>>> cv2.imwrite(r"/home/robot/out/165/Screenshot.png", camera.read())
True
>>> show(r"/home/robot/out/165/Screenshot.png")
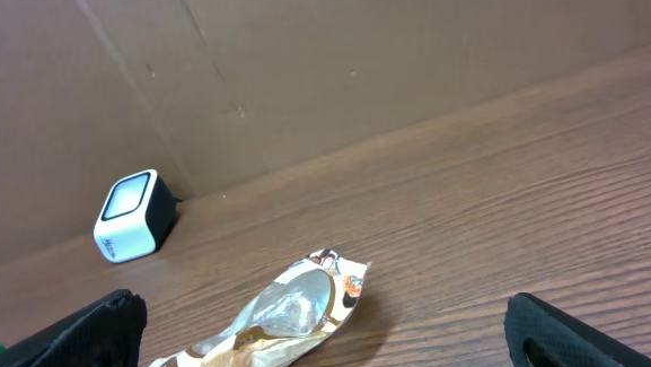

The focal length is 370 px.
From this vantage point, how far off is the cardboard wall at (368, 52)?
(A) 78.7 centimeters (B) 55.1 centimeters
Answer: (B) 55.1 centimeters
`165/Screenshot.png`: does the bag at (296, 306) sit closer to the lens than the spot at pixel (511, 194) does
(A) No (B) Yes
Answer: (B) Yes
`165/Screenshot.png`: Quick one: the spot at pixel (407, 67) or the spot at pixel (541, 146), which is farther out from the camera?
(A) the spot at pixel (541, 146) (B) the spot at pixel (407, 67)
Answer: (B) the spot at pixel (407, 67)
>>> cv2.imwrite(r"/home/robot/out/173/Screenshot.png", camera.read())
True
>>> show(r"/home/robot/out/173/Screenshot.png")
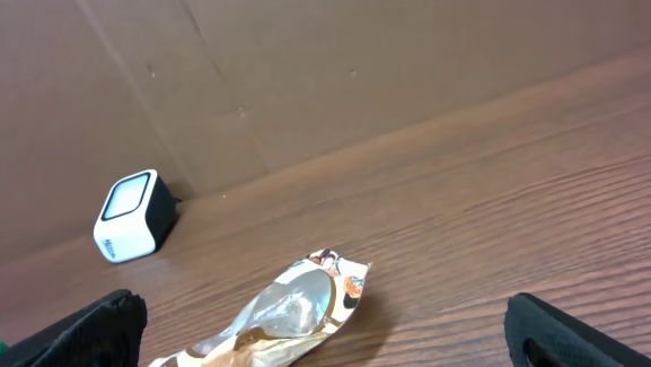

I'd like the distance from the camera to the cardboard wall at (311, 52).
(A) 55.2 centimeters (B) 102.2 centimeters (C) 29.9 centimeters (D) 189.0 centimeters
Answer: (A) 55.2 centimeters
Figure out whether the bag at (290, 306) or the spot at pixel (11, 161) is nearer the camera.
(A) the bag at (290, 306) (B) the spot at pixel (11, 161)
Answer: (A) the bag at (290, 306)
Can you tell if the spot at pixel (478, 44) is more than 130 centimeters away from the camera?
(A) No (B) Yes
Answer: (A) No
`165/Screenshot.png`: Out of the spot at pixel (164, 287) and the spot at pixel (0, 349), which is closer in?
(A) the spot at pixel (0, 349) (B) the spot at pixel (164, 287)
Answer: (A) the spot at pixel (0, 349)
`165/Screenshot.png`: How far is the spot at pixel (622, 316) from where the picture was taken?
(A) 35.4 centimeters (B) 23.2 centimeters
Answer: (B) 23.2 centimeters
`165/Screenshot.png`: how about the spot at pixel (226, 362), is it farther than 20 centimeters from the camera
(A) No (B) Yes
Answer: (B) Yes
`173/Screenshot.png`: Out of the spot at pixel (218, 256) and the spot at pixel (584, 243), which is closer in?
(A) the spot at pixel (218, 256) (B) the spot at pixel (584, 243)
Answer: (B) the spot at pixel (584, 243)
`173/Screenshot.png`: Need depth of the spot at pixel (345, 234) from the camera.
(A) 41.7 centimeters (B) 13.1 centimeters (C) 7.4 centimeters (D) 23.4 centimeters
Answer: (A) 41.7 centimeters
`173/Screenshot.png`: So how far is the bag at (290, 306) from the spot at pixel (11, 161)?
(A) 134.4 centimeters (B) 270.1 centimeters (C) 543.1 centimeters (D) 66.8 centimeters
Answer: (D) 66.8 centimeters
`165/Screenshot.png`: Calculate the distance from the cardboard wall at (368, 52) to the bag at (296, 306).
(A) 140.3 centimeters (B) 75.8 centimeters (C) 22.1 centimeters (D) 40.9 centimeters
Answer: (D) 40.9 centimeters
